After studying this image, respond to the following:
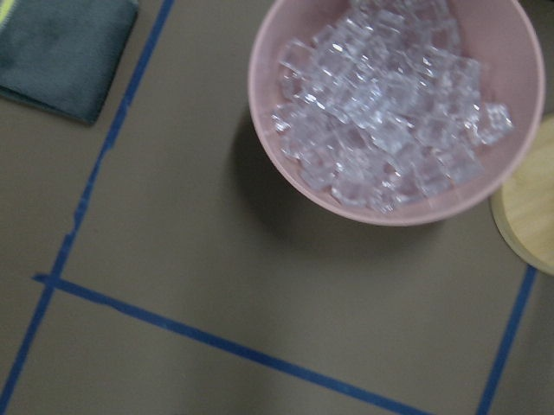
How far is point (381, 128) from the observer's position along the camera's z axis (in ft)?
1.035

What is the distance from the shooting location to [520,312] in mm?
356

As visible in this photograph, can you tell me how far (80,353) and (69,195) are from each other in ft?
0.470

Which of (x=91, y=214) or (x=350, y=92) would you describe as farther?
(x=91, y=214)

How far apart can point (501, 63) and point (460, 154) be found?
0.073 metres

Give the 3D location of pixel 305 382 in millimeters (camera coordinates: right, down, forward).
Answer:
(25, 157, 355)

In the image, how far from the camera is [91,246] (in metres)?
0.366

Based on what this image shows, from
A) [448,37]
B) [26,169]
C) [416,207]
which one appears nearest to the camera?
[416,207]

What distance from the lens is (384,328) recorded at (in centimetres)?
35.7

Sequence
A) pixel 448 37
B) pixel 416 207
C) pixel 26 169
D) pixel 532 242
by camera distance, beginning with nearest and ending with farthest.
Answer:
pixel 416 207, pixel 448 37, pixel 532 242, pixel 26 169

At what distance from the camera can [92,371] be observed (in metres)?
0.358

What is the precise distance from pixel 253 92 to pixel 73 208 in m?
0.210

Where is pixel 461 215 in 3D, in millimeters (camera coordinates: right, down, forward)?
(166, 9, 363)

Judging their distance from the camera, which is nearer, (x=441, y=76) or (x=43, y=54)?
(x=441, y=76)

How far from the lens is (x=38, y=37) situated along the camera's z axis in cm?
36.4

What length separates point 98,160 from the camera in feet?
1.219

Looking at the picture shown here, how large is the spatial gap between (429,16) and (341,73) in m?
0.085

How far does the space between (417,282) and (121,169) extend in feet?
0.947

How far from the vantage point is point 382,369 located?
35.4 centimetres

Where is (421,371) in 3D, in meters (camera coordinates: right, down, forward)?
(0.127, 0.146, 0.354)

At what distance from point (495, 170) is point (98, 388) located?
0.372m

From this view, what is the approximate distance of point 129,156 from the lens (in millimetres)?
371
